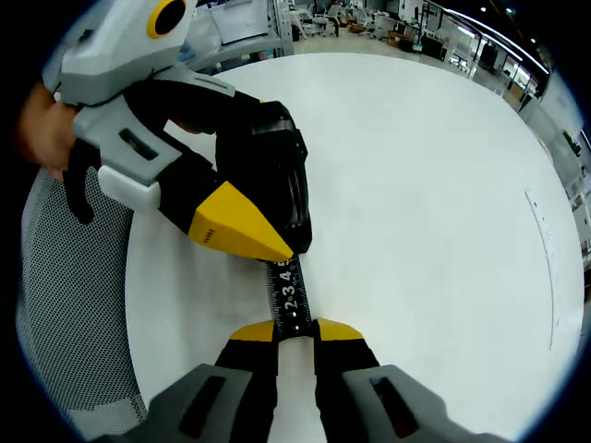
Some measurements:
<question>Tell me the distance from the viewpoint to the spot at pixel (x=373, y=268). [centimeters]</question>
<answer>13.4 cm.</answer>
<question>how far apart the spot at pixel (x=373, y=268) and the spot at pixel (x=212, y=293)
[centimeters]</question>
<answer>12.3 cm.</answer>
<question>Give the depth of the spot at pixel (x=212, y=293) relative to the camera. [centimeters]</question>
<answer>13.5 cm.</answer>
